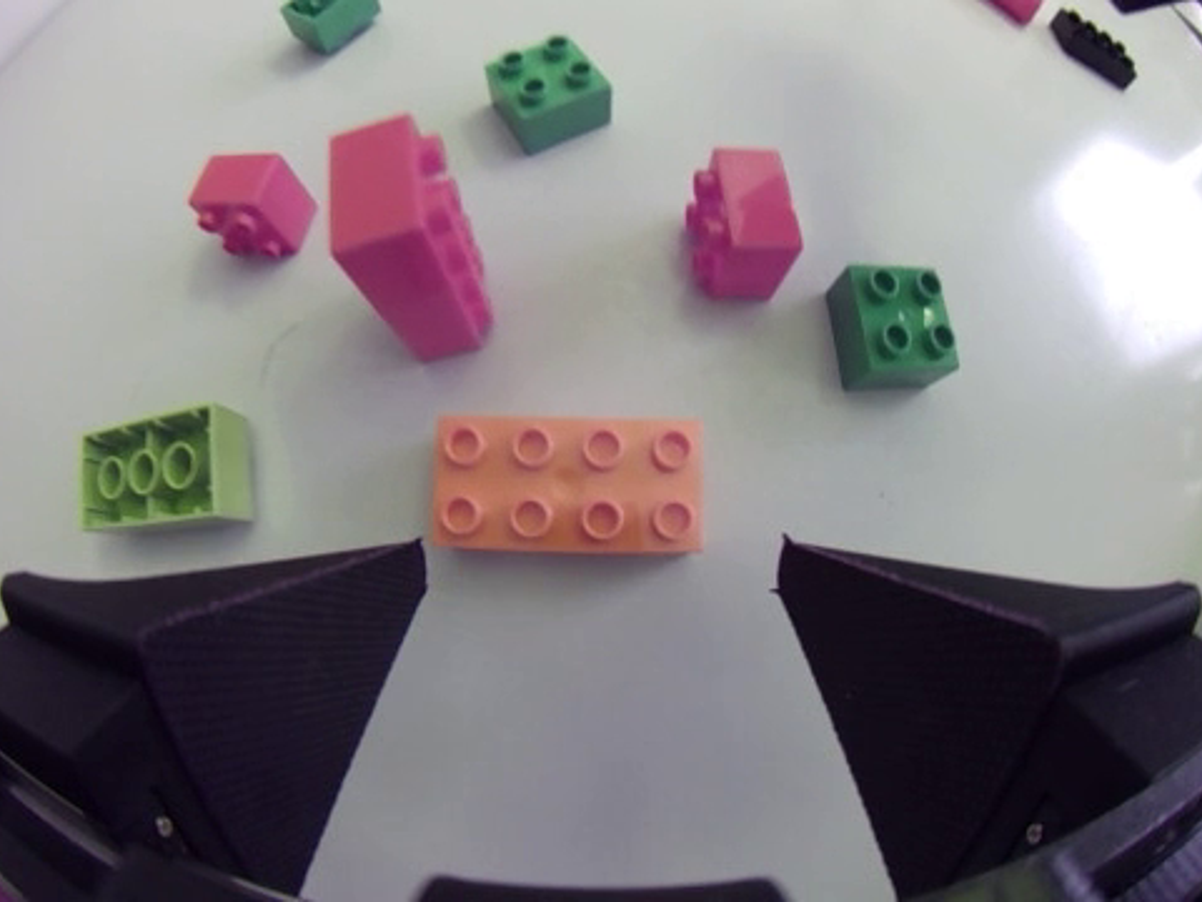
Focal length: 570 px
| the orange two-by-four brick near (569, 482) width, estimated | 0.030 m. |
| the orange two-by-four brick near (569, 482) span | 0.061 m. |
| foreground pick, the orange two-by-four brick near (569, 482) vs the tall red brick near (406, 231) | The tall red brick. |
